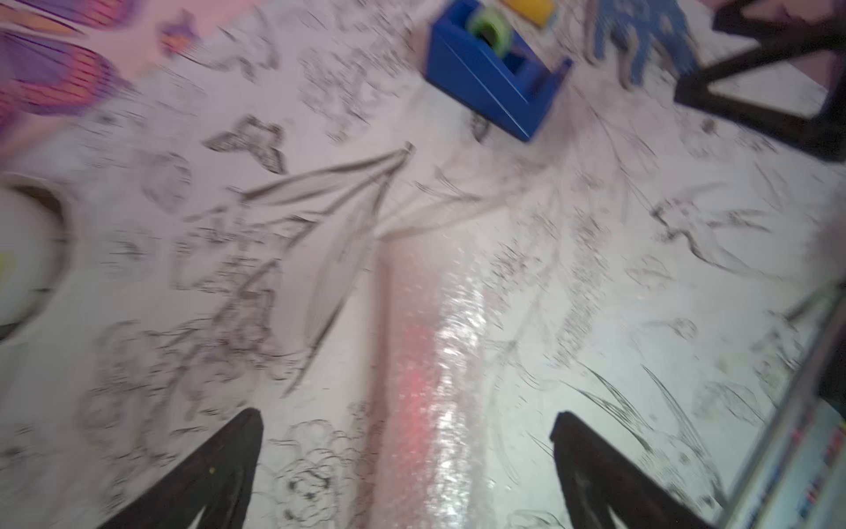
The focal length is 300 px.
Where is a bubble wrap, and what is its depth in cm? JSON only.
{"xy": [447, 281], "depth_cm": 30.0}
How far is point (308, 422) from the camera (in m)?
0.261
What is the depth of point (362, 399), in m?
0.268
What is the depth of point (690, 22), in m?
0.410
